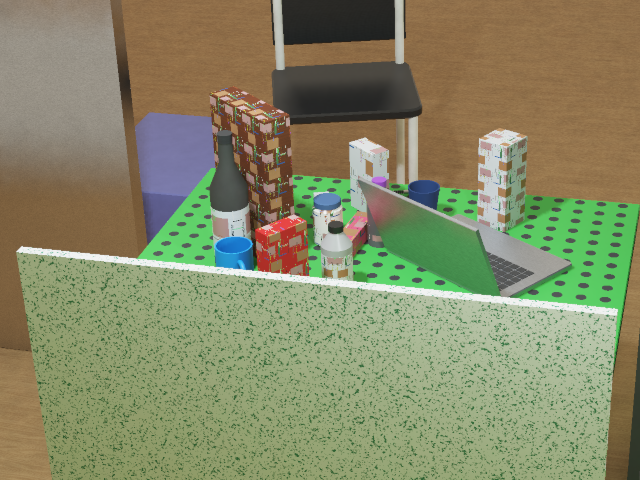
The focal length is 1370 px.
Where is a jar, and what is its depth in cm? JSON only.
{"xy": [325, 213], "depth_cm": 280.5}
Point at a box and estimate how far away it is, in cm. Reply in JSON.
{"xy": [502, 179], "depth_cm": 283.0}
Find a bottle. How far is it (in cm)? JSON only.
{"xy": [228, 194], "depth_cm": 265.9}
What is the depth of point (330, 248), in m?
2.628
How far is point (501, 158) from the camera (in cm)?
281.1
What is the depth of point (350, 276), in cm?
266.5
